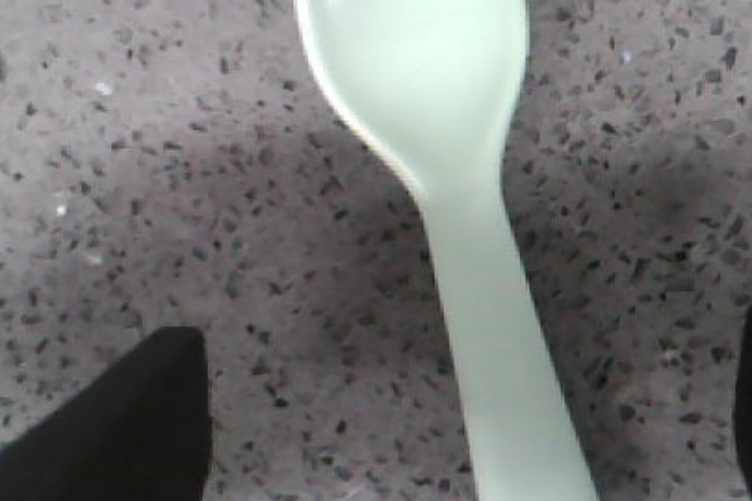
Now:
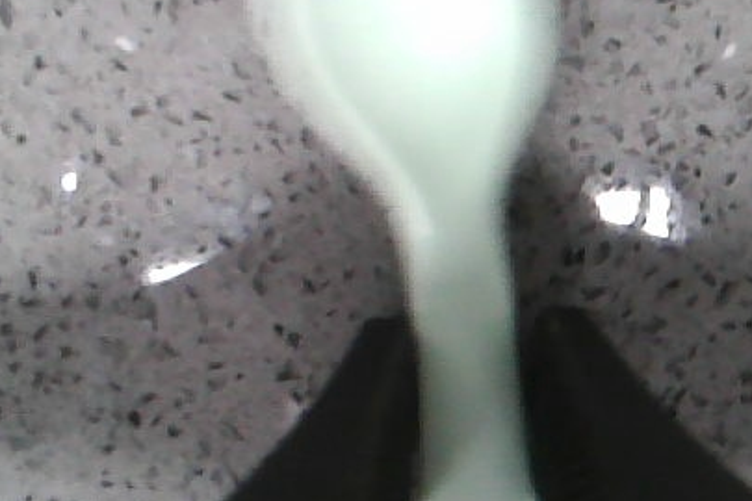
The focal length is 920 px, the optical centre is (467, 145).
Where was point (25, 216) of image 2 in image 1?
[23, 243]
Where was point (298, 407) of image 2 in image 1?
[272, 397]
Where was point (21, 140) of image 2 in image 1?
[18, 177]
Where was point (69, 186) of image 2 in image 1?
[62, 214]
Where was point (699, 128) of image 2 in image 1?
[603, 127]
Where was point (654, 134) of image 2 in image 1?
[565, 134]
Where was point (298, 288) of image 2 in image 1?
[265, 291]
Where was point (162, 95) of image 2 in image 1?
[137, 130]
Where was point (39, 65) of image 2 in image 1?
[31, 112]
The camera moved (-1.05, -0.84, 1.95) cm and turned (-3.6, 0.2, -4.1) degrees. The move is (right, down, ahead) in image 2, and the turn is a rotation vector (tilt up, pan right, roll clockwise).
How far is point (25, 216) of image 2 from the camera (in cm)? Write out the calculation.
Same point in image 1: (23, 243)
Lens distortion: small
With the camera's turn undone = (23, 243) rotated by (3.6, -0.2, 4.1) degrees = (17, 153)
Shift in y = 153 - 216 = -63 px
Pixels from centre = 153 - 145 = 8 px
Depth = (focal length * move down - pixels from centre * move ahead) / shift = (920 * (-0.84) - 8 * 1.95) / (-63) = (-772.8 - 15.6) / (-63) = -788.4 / (-63) = 12.5 cm
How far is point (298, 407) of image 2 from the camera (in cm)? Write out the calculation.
Same point in image 1: (272, 397)
Lens distortion: small
With the camera's turn undone = (272, 397) rotated by (3.6, -0.2, 4.1) degrees = (256, 322)
Shift in y = 322 - 407 = -85 px
Pixels from centre = 322 - 145 = 177 px
Depth = (focal length * move down - pixels from centre * move ahead) / shift = (920 * (-0.84) - 177 * 1.95) / (-85) = (-772.8 - 345.15) / (-85) = -1117.95 / (-85) = 13.2 cm
